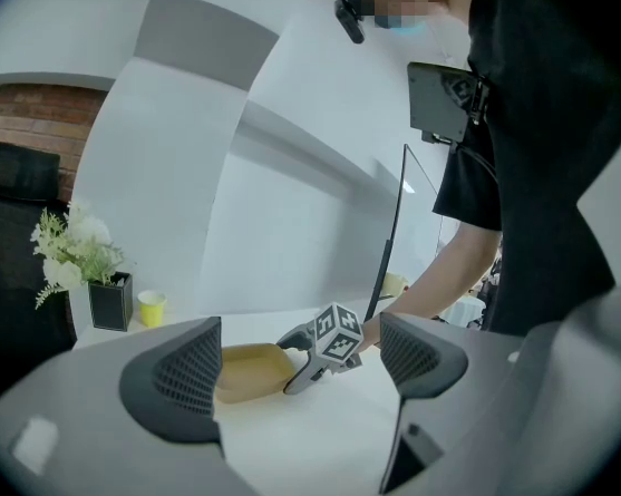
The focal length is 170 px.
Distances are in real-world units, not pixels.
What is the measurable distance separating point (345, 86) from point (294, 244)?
2.858ft

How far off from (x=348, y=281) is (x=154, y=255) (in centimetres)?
109.9

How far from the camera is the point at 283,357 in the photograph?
13.67 inches

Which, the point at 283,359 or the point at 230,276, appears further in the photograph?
the point at 230,276

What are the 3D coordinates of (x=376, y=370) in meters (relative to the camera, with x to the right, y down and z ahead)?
(0.209, 0.387, 0.458)

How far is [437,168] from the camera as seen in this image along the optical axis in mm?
1763

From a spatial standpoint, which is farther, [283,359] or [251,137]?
[251,137]

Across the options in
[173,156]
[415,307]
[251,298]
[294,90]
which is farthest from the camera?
[251,298]

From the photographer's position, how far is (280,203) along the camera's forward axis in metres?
0.737

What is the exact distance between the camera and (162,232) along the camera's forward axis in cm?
34.5

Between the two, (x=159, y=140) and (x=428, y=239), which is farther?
(x=428, y=239)

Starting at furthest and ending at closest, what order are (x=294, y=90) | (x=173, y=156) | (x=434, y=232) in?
(x=434, y=232), (x=294, y=90), (x=173, y=156)

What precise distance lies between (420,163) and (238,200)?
1.655 metres

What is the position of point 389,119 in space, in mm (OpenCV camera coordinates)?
(563, -869, 920)

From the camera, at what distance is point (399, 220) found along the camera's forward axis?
2.769 ft

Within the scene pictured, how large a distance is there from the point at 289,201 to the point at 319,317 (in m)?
0.578

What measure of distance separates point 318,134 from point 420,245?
3.543ft

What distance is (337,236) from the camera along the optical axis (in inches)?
39.73

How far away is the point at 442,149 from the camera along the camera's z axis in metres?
1.863

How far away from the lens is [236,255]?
67.0 centimetres

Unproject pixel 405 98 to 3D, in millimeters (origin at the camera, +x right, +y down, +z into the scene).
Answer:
(853, -1270, 1040)

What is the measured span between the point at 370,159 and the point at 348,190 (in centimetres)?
22.3

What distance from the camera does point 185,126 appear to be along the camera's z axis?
0.312 meters
